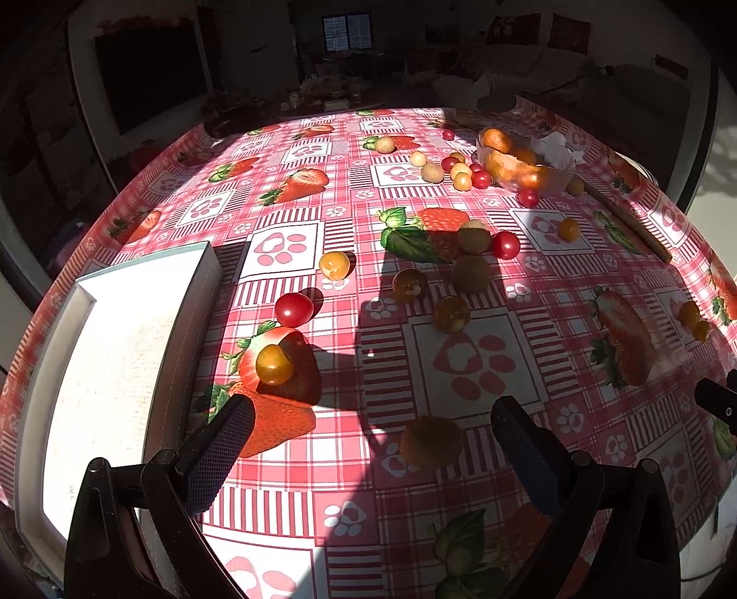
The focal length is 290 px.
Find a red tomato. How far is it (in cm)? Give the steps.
Location: (293, 308)
Opposite edges: (274, 310), (313, 310)
Size in pixels = 313 − 274 = 39 px
Actual size ≈ 2.4 cm
Distance = focal length × actual size ÷ size in pixels = 290 × 2.4 ÷ 39 = 17.8 cm
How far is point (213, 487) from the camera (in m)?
0.067
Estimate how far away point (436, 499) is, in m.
0.108
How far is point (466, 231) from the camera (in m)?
0.193
